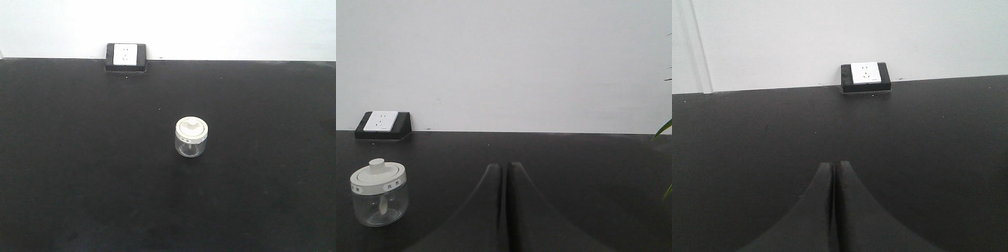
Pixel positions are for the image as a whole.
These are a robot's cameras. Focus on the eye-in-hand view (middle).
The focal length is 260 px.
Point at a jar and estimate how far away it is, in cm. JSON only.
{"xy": [379, 192], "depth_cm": 38.8}
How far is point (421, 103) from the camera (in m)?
0.88
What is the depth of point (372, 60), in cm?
83.7
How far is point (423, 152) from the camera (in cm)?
70.6
